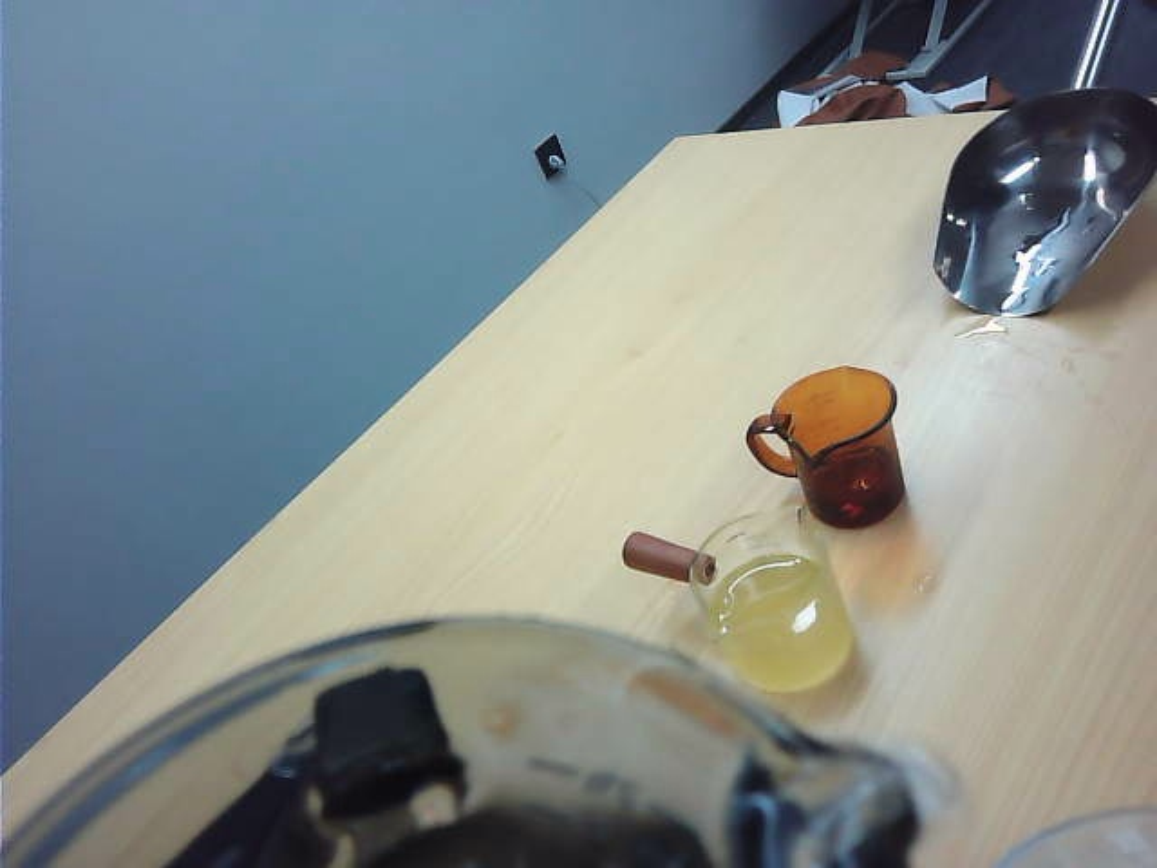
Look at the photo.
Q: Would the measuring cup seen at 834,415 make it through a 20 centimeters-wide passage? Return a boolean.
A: True
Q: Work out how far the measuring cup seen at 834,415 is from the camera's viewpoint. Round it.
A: 42 centimeters.
